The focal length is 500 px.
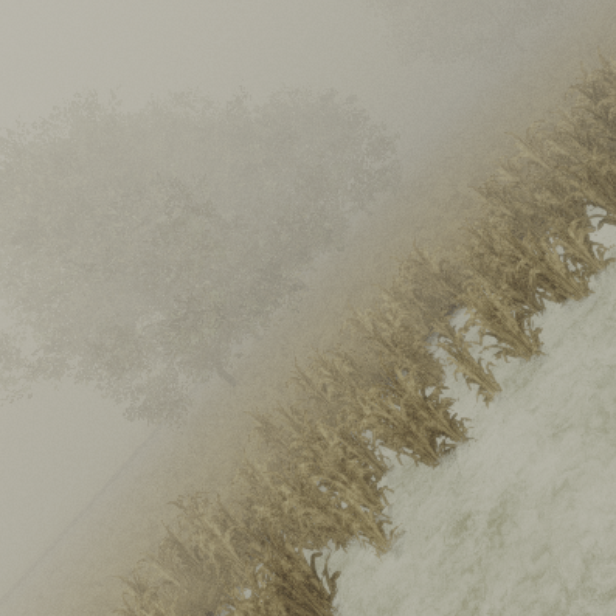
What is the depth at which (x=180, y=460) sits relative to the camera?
22940 mm

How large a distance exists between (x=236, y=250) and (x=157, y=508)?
15.0 m

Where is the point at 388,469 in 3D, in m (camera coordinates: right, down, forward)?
(1.35, 2.80, 9.51)

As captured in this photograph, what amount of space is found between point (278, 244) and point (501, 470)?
69.8ft

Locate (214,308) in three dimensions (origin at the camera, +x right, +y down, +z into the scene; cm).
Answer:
(-424, -10, 2183)

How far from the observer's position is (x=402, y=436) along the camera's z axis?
8.53 metres

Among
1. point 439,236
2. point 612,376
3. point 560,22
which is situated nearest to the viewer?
point 612,376

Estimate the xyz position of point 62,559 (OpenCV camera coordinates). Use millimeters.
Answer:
(-13175, 13194, 26642)

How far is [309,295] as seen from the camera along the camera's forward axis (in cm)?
3226

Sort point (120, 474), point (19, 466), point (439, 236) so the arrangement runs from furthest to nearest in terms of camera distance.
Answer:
point (19, 466)
point (120, 474)
point (439, 236)

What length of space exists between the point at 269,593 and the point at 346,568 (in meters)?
2.03

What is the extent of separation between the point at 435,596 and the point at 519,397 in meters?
3.36

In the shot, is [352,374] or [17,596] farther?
[17,596]

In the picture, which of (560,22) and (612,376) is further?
(560,22)

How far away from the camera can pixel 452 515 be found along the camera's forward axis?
322 inches

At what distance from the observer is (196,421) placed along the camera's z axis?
27329mm

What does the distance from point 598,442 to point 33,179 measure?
842 inches

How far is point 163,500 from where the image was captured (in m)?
20.0

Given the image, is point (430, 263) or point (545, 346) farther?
point (430, 263)

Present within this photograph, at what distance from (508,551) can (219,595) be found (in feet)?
20.5

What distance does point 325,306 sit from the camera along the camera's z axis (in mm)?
24766

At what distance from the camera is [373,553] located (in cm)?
885
